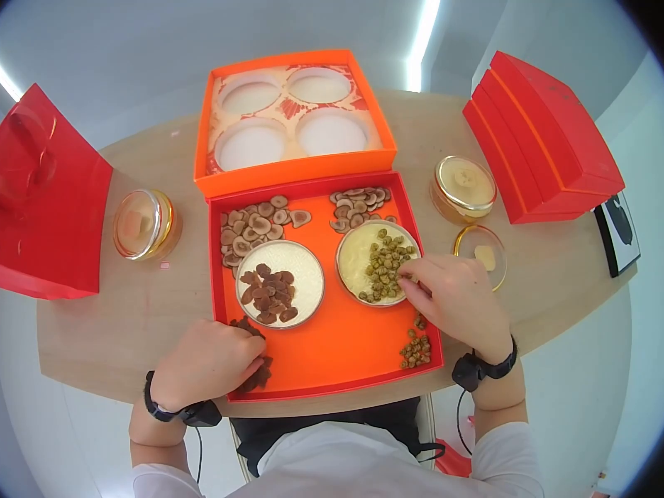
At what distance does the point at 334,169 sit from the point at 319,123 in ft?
0.354

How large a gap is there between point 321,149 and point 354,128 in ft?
0.219

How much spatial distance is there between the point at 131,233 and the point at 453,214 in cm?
53.4

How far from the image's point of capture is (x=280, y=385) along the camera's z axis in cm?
31.4

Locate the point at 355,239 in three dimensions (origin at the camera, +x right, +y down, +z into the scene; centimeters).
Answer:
(3.1, -1.3, 34.4)

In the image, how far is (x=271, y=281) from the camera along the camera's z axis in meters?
0.320

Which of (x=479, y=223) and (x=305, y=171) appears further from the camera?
(x=479, y=223)

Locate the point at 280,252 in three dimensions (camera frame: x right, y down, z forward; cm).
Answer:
(-6.8, 0.4, 33.7)

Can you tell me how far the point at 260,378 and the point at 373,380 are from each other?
6.22 inches

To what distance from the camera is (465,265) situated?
0.247 m

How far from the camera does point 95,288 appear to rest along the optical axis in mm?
328

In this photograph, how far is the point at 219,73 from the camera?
38.1 centimetres

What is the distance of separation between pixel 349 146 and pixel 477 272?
273 millimetres

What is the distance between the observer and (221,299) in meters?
0.350

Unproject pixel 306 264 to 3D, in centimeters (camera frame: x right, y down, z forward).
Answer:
(-3.3, 2.0, 33.2)

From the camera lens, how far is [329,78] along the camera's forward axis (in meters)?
0.432

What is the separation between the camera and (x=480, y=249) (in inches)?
14.79

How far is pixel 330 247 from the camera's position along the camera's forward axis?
37.3 centimetres

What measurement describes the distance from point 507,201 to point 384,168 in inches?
10.95
